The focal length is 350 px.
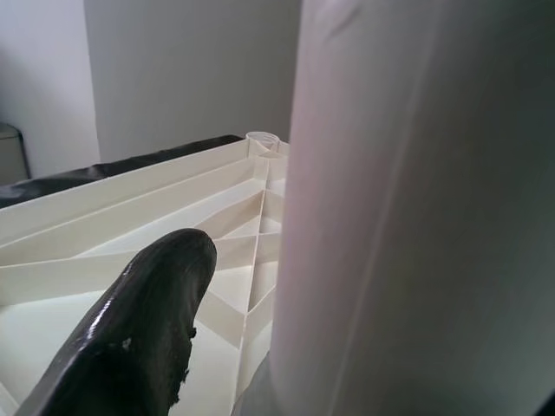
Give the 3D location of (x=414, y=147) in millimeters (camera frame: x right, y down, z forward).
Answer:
(38, -16, 98)

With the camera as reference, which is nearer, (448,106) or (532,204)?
(532,204)

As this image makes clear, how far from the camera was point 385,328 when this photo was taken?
0.235 ft

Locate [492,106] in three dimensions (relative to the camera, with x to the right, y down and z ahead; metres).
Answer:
(0.052, -0.023, 0.084)

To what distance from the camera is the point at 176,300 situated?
0.074 m

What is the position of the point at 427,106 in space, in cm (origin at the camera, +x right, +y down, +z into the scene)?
(4.0, -2.6, 9.5)

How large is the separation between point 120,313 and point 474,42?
0.325 ft

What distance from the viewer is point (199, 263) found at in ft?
0.287

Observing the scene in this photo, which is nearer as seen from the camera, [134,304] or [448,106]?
[134,304]

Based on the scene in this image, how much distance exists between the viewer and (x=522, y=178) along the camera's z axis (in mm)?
83

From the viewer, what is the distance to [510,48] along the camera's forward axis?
0.082 m

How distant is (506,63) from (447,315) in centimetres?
6.1

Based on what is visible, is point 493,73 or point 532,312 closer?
point 532,312

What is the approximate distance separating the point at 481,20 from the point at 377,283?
0.068 meters

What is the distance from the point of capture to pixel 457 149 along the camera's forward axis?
0.293 feet

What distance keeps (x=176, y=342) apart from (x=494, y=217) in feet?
0.215

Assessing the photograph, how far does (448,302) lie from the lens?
0.063m

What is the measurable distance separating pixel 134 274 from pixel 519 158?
0.295 feet

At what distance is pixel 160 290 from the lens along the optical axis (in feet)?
0.233

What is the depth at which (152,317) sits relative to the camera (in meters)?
0.067

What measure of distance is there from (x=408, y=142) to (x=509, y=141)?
0.080 ft
